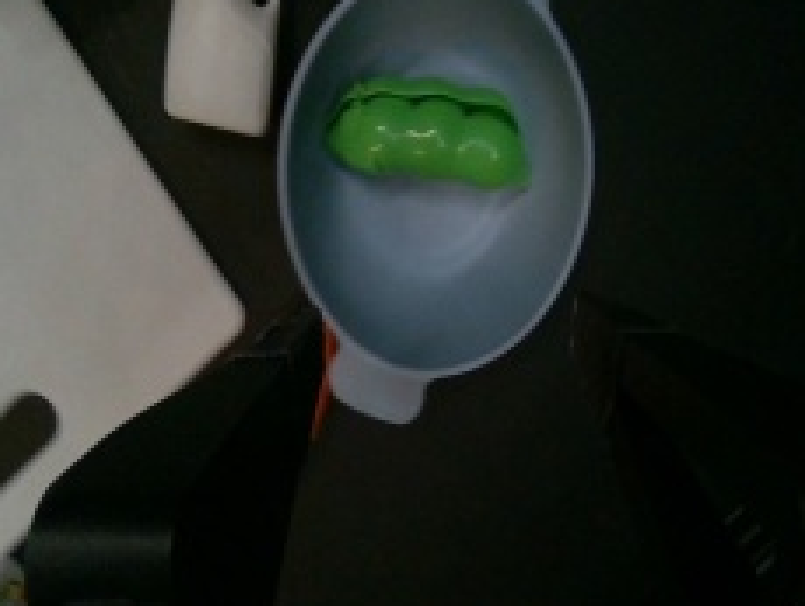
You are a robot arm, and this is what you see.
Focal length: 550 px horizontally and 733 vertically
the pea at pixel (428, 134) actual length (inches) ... 3.2
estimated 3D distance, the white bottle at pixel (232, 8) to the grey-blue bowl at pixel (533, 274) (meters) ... 0.152
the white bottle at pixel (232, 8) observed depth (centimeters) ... 21.7
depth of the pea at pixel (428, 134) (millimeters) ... 229
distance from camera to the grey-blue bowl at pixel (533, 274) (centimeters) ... 24.9
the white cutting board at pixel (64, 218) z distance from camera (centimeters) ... 25.1
